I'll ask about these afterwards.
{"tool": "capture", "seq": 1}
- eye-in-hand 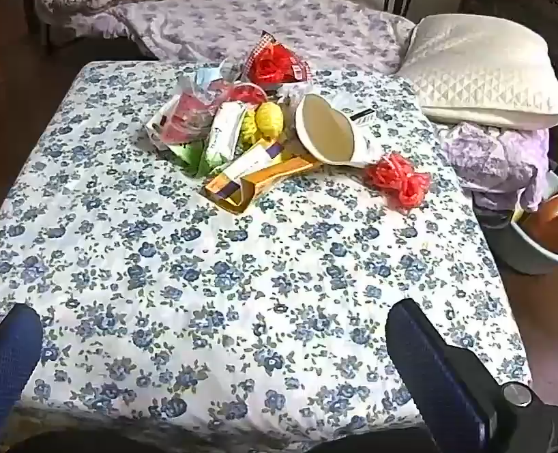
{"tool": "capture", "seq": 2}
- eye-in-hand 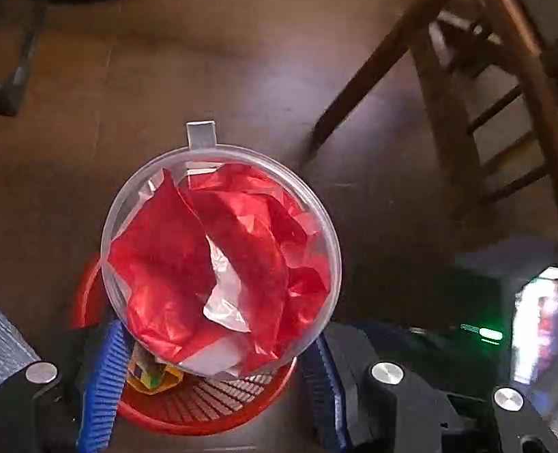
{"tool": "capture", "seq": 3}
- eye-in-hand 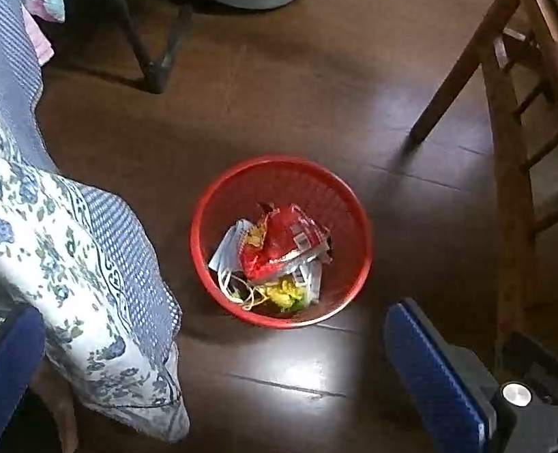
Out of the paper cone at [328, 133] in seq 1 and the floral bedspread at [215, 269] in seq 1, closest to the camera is the floral bedspread.
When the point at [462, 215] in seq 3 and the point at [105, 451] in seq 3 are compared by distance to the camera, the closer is the point at [105, 451] in seq 3.
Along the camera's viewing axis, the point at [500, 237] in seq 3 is 43.0 cm out.
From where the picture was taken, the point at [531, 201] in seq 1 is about 64.0 cm away.
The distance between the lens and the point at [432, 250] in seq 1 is 38.4 cm.
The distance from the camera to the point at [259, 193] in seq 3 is 55.3 cm.
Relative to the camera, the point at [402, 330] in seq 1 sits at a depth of 10.9 cm.
